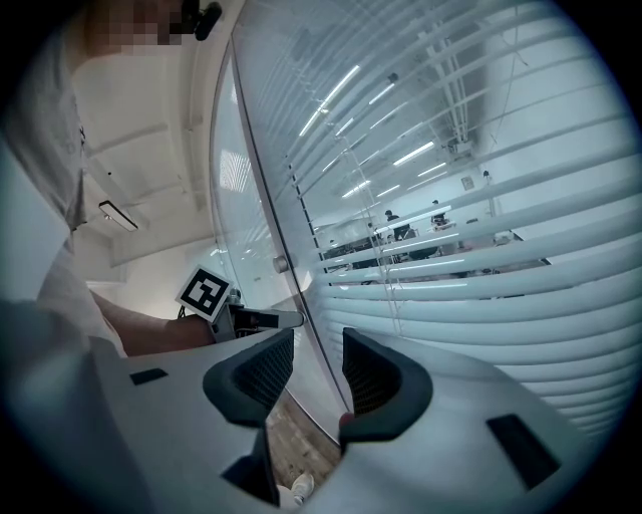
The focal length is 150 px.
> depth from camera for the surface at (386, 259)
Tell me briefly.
Depth: 155 mm.
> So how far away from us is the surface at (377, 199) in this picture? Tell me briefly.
That's 144 mm.
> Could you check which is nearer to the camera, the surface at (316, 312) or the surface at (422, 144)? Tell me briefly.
Closer: the surface at (422, 144)
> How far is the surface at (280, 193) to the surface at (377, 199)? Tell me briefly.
Roughly 199 mm in a straight line.
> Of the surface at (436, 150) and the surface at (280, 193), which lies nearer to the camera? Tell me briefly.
The surface at (436, 150) is the nearer one.
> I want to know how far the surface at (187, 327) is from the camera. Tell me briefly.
The camera is 159 mm from the surface at (187, 327).
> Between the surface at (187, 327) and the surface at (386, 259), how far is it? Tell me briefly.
Approximately 275 mm.
